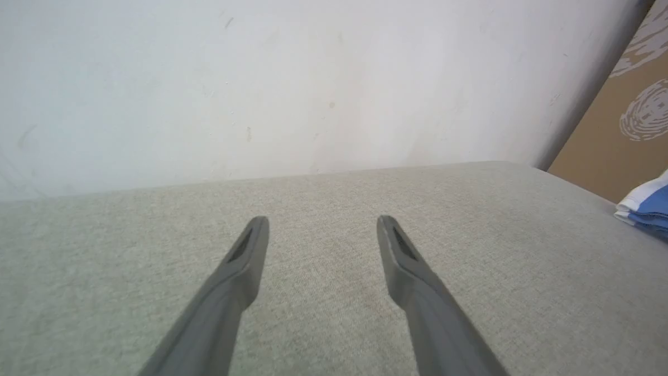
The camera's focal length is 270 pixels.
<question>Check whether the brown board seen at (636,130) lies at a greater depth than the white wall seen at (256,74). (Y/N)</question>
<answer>Y.</answer>
